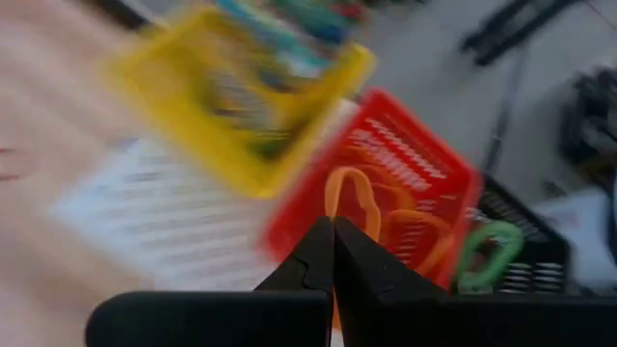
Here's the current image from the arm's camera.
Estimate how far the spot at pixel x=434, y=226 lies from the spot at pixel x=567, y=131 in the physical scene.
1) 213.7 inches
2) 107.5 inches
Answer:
2) 107.5 inches
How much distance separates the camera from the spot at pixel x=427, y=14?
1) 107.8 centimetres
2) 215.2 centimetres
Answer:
2) 215.2 centimetres
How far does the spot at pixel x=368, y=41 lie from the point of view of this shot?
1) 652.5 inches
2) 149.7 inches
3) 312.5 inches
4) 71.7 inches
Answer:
4) 71.7 inches
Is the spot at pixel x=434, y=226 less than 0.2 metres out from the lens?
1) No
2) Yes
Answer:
1) No
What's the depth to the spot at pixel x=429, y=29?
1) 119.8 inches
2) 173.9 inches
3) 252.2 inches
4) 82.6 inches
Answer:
4) 82.6 inches
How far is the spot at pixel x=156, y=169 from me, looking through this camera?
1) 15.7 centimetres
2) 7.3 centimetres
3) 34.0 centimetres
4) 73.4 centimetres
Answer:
3) 34.0 centimetres
